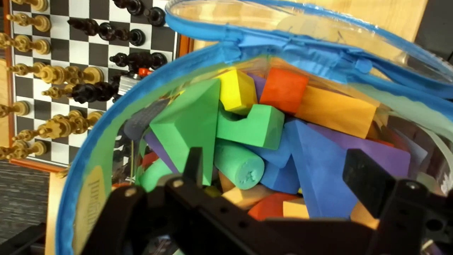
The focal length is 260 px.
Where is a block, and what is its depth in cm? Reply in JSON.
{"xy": [253, 130], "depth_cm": 23.6}
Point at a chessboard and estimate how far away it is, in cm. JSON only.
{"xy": [80, 50], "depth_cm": 46.7}
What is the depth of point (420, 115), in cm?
16.6
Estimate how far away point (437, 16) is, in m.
0.370
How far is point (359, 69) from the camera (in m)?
0.146
